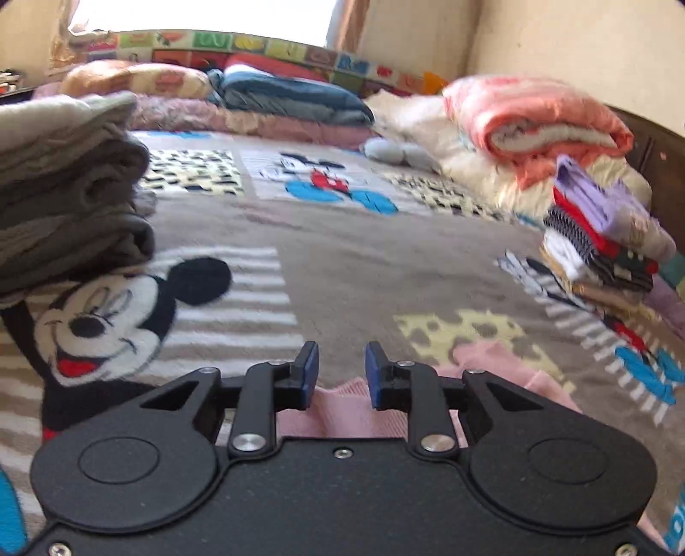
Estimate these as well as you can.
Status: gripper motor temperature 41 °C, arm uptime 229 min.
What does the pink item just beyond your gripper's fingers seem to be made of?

It seems to be made of soft, ribbed knit fabric.

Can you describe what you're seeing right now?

I see a bed covered with a cartoon-mouse blanket, with stacks of folded clothes and bedding on it and a black gripper in the foreground.

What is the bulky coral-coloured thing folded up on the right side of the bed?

A folded blanket or comforter.

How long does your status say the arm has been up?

The arm has been up for 229 minutes.

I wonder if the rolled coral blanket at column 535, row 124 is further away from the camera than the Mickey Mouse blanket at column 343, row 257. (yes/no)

yes

